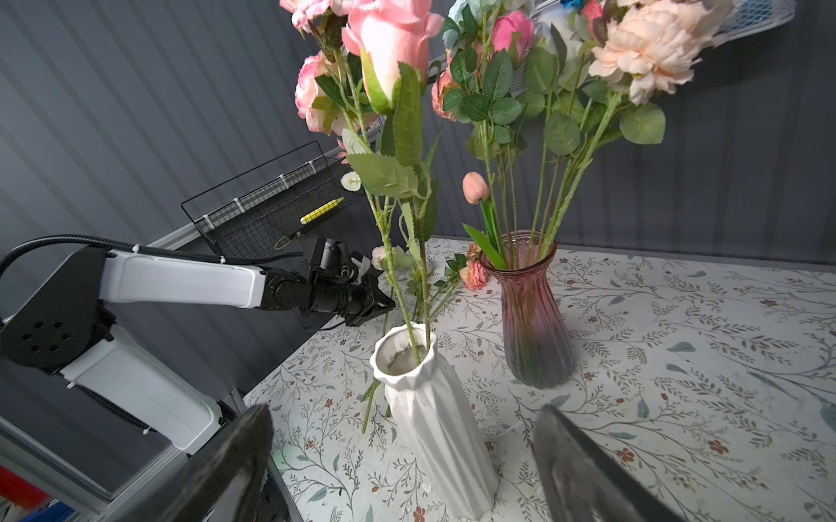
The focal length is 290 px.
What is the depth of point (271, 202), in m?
0.76
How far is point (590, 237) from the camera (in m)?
0.69
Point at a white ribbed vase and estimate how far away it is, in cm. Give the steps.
Pixel: (434, 407)
Edges: (404, 437), (470, 407)
Size in pixels = √((470 − 404)² + (437 − 407)²) = 72 px
True size ≈ 7.4 cm
Distance = focal length × true size / size in pixels = 290 × 7.4 / 72 = 29.8 cm
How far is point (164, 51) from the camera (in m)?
0.61
